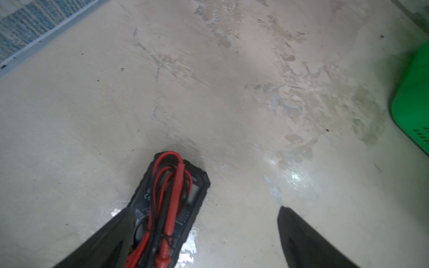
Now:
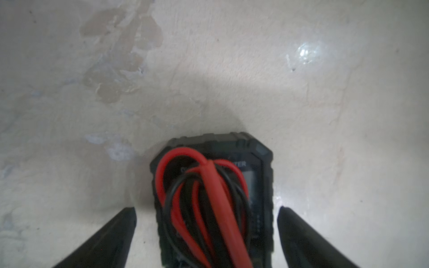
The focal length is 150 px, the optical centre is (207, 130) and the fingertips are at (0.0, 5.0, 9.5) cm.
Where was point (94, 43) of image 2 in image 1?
[287, 143]
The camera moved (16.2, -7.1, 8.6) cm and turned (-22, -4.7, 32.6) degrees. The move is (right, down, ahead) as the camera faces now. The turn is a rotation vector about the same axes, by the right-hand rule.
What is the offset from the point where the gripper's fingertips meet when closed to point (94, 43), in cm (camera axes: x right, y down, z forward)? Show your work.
Same point in image 1: (287, 143)
Lens distortion: small
Corrected for the turn = (287, 143) rotated by (22, 4.7, -32.6) degrees = (288, 28)
Disparity in x = 288 - 94 = 194 px
Pixels from centre = 288 - 207 = 81 px
Depth = (focal length * move right - pixels from centre * move ahead) / disparity = (150 * 16.2 - 81 * 8.6) / 194 = (2430 - 696.6) / 194 = 1733.4 / 194 = 8.9 cm
Right of the camera ~ -6.7 cm
Down from the camera ~ -4.8 cm
Offset = (right, down, depth) - fingertips = (-6.7, -4.8, 8.9) - (0.0, 5.0, 9.5) = (-6.7, -9.8, -0.6) cm
Between the fingers? no
